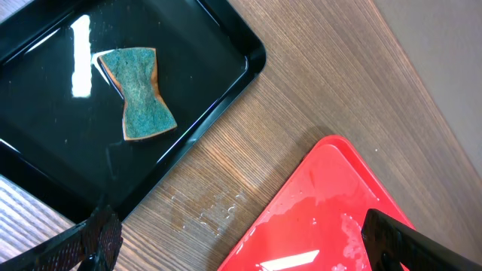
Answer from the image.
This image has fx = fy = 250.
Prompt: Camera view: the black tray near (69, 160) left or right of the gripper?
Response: Left

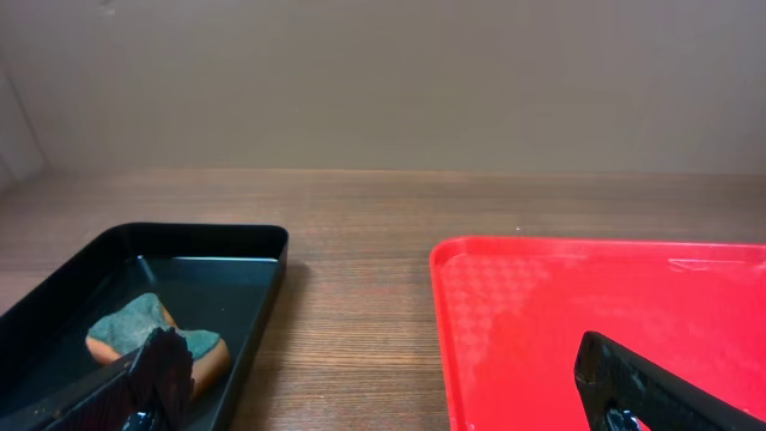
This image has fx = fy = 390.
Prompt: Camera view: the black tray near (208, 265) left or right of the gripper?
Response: Left

